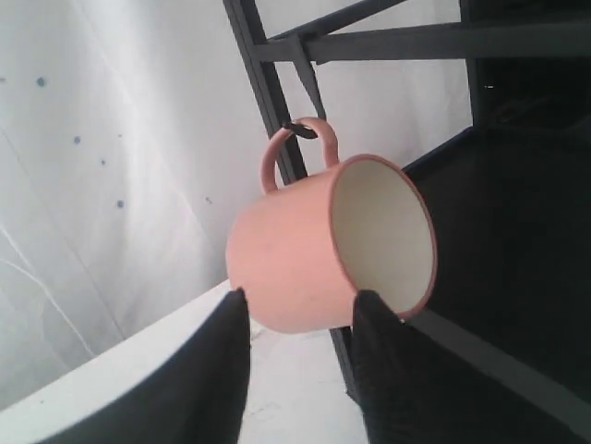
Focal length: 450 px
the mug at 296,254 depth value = 22.0 cm
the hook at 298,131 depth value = 25.0 cm
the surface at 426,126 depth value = 90.0 cm
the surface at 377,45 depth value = 19.8 cm
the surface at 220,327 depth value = 10.1 cm
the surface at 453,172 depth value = 39.9 cm
